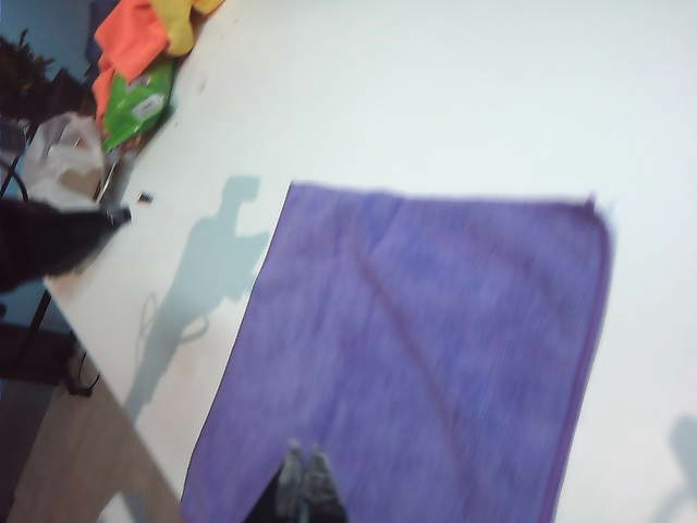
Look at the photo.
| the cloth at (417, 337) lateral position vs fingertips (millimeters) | 44 right |
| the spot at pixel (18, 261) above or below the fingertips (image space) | above |
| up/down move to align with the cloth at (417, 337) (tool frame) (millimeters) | 117 down |
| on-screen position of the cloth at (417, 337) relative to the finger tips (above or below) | above |
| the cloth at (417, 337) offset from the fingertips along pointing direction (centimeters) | 17.2 |
